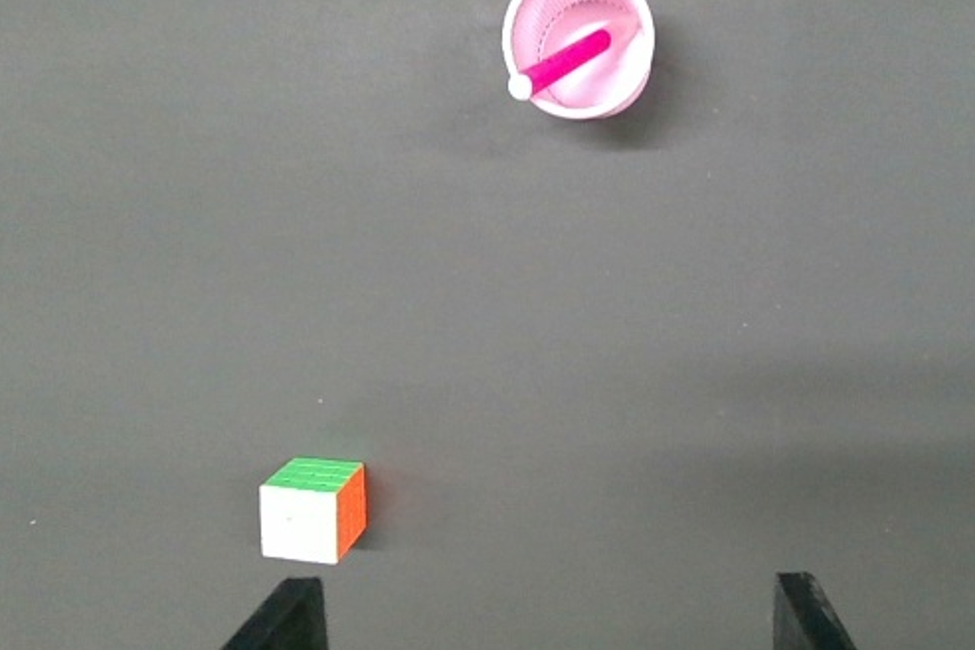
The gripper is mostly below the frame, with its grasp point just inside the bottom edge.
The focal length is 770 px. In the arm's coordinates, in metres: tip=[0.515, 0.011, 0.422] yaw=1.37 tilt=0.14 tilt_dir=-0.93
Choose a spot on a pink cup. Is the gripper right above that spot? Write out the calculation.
Pink cup: at (570, 0)
Going straight down, the gripper lands at: (642, 308)
Offset right in the picture ~ -0.041 m
Offset up in the picture ~ 0.209 m
Picture right, in the arm's axes = (cos(yaw), sin(yaw)) = (cos(1.37), sin(1.37)) = (0.199, 0.980)
Picture up, in the arm's axes = (-sin(yaw), cos(yaw)) = (-0.980, 0.199)
Move = offset right * picture right + offset up * picture up = -0.041 * (0.199, 0.980) + 0.209 * (-0.980, 0.199) = (-0.213, 0.001) m
New position = tip + move = (0.515, 0.011) + (-0.213, 0.001) = (0.302, 0.012) m
Length of the move = sqrt((-0.213)**2 + 0.001**2) = 0.213 m
Lined up (within 0.02 m)? 0.213 >= 0.02, so no
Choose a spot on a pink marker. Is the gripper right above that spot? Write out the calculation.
Pink marker: at (540, 76)
Going straight down, the gripper lands at: (642, 308)
Offset right in the picture ~ -0.051 m
Offset up in the picture ~ 0.155 m
Picture right, in the arm's axes = (cos(yaw), sin(yaw)) = (cos(1.37), sin(1.37)) = (0.199, 0.980)
Picture up, in the arm's axes = (-sin(yaw), cos(yaw)) = (-0.980, 0.199)
Move = offset right * picture right + offset up * picture up = -0.051 * (0.199, 0.980) + 0.155 * (-0.980, 0.199) = (-0.162, -0.019) m
New position = tip + move = (0.515, 0.011) + (-0.162, -0.019) = (0.353, -0.008) m
Length of the move = sqrt((-0.162)**2 + (-0.019)**2) = 0.163 m
Lined up (within 0.02 m)? 0.163 >= 0.02, so no
